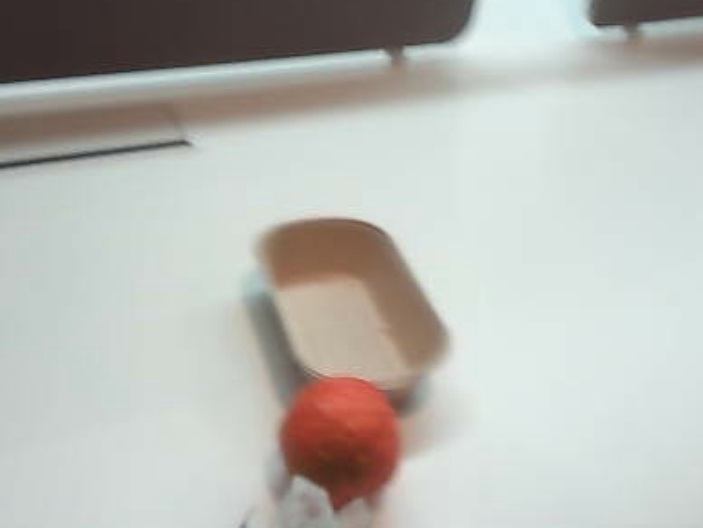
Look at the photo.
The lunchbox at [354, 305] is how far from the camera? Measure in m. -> 0.653 m.
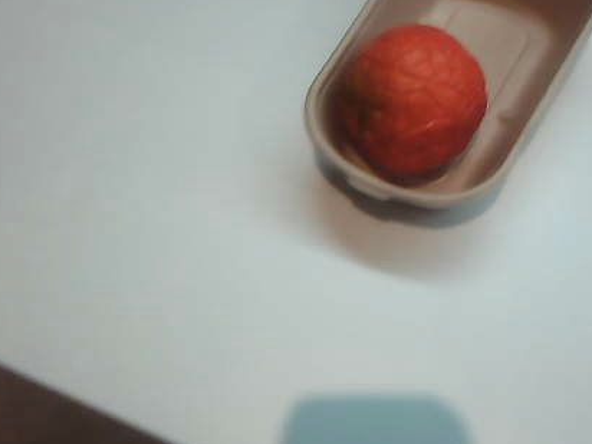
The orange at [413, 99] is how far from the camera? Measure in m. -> 0.312 m.
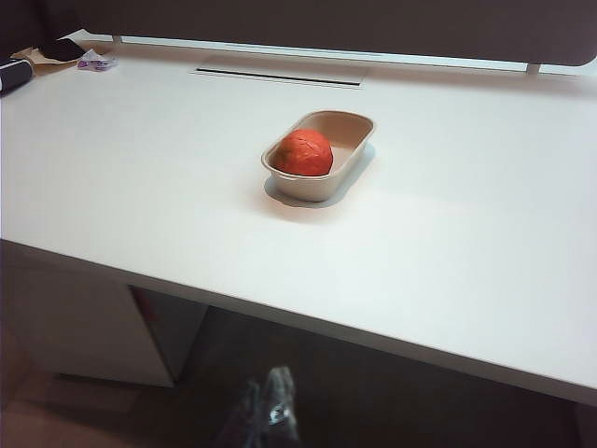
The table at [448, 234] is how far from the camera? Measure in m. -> 0.488 m.
